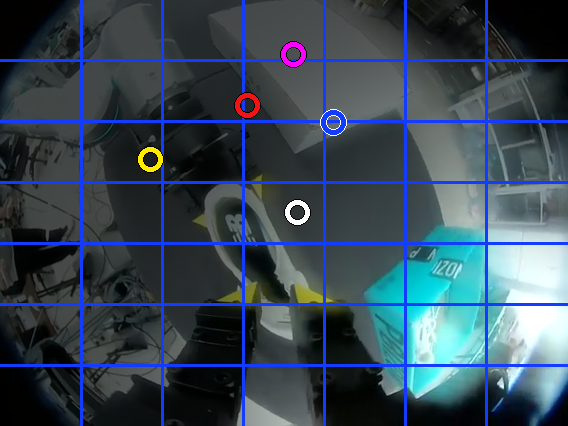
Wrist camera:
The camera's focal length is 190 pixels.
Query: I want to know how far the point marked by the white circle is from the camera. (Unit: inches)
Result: 12.8 inches.
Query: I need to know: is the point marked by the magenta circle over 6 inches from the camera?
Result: Yes.
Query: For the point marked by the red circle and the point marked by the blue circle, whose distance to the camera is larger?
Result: The point marked by the red circle.
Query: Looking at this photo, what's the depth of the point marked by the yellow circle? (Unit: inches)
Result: 11.5 inches.
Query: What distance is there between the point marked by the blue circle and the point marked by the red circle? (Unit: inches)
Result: 7.0 inches.
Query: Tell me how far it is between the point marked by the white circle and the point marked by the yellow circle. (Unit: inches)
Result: 11.8 inches.
